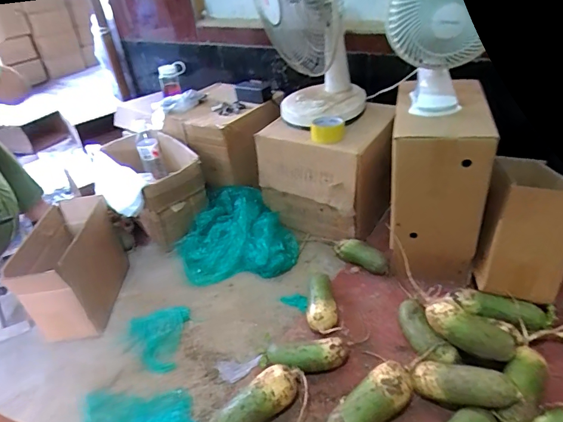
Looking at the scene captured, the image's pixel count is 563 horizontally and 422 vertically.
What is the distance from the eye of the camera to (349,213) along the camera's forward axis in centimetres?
95.7

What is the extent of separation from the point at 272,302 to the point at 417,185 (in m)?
0.431

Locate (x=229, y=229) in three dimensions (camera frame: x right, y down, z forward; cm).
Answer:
(-14.0, 5.1, 107.1)

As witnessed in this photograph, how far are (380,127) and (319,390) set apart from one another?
0.624m

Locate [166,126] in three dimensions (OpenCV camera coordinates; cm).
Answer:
(-32.0, -23.7, 110.3)

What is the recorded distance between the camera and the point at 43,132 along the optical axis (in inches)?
66.22

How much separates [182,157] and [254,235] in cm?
34.8

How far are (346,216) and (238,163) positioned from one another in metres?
0.413

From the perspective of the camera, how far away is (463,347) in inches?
28.50

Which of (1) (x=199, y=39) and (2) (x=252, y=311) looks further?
(1) (x=199, y=39)

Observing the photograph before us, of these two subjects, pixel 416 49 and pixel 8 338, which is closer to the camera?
pixel 416 49

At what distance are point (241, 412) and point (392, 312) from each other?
0.395m

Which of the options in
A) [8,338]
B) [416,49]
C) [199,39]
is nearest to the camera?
[416,49]

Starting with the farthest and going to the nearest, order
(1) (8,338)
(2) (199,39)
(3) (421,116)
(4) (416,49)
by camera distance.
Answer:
(2) (199,39), (1) (8,338), (3) (421,116), (4) (416,49)

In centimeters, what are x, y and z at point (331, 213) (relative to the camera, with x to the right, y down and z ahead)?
(12.6, 0.7, 99.0)

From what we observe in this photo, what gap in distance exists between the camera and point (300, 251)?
3.501ft

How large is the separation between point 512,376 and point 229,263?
0.657m

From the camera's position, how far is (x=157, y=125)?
119.5cm

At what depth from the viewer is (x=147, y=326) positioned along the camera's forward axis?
36.01 inches

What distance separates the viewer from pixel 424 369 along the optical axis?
2.365 feet

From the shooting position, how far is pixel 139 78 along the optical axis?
65.81 inches

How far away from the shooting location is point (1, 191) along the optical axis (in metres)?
0.923

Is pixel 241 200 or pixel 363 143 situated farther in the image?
pixel 241 200
